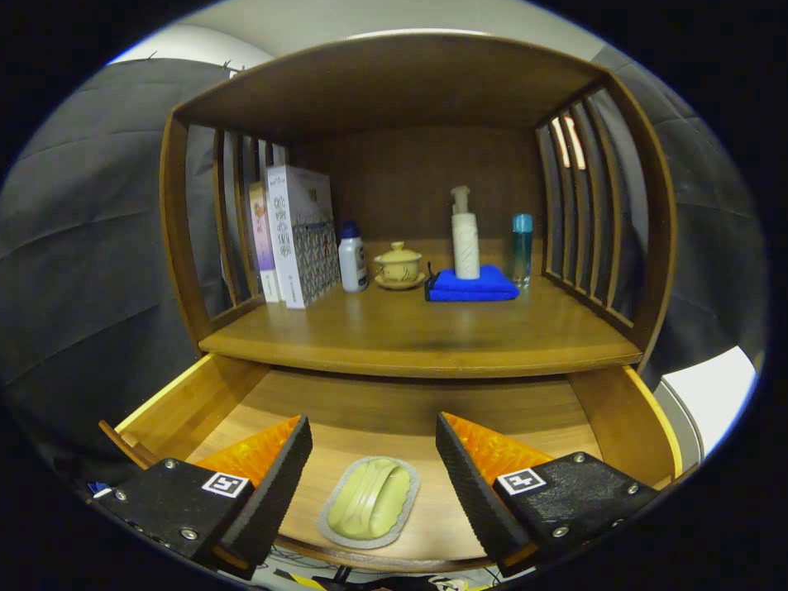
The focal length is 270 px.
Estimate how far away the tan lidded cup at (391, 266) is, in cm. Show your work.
True size ≈ 8.2 cm
Opposite edges: (372, 269), (420, 263)
Size in pixels = √((420 − 372)² + (269 − 263)²) = 48 px
Depth = focal length × true size / size in pixels = 270 × 8.2 / 48 = 46.1 cm
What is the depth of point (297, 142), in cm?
46.7
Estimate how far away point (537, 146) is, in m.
0.362
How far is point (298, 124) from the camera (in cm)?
36.5
